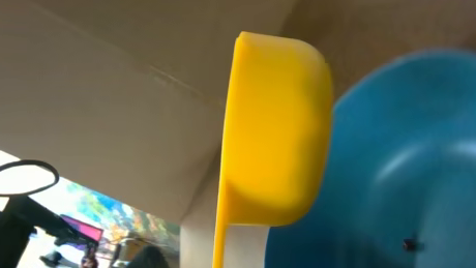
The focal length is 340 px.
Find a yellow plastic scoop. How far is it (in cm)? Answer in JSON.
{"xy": [277, 127], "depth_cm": 9.7}
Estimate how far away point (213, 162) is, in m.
0.98
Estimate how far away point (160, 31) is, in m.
0.86
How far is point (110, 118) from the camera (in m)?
0.94
